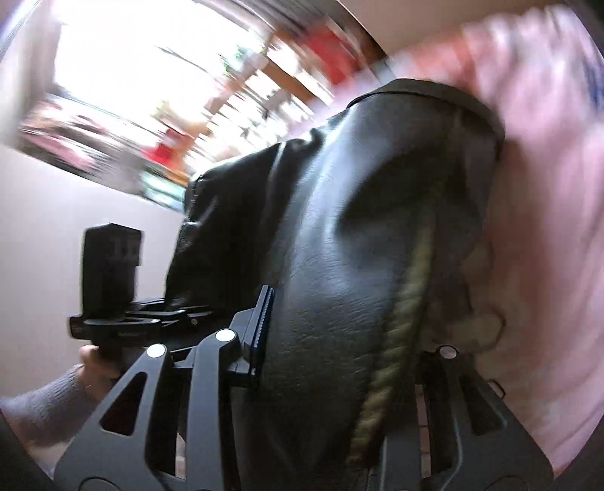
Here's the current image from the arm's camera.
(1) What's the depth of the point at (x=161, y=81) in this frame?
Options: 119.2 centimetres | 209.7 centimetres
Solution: 119.2 centimetres
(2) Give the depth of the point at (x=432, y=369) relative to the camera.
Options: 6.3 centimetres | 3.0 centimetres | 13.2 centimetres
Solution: 6.3 centimetres
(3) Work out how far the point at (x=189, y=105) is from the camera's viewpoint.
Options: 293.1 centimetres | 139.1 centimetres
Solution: 139.1 centimetres
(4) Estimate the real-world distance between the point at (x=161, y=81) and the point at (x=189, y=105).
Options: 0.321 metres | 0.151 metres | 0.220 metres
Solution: 0.321 metres
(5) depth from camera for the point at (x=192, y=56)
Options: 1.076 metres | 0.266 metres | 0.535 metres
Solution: 1.076 metres
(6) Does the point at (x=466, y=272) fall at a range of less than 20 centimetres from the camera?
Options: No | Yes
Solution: Yes
